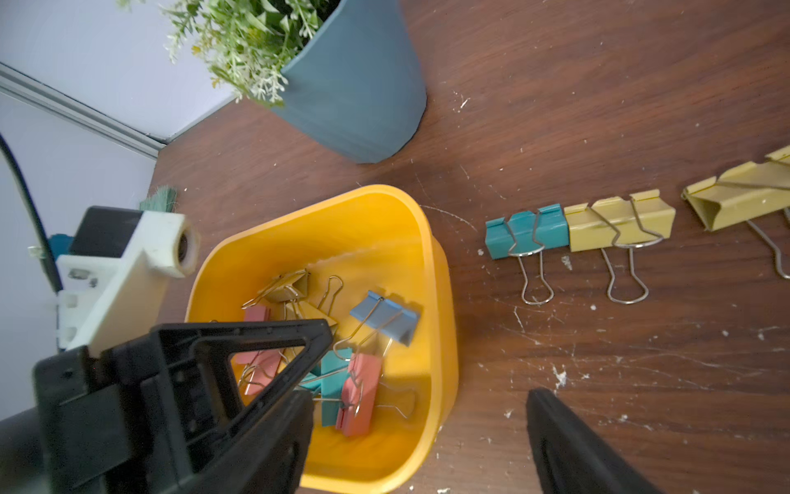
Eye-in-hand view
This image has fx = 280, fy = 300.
[request] does the teal clip seen at column 527, row 231 fall within 6 cm of gripper tips
Yes or no?
[reply] no
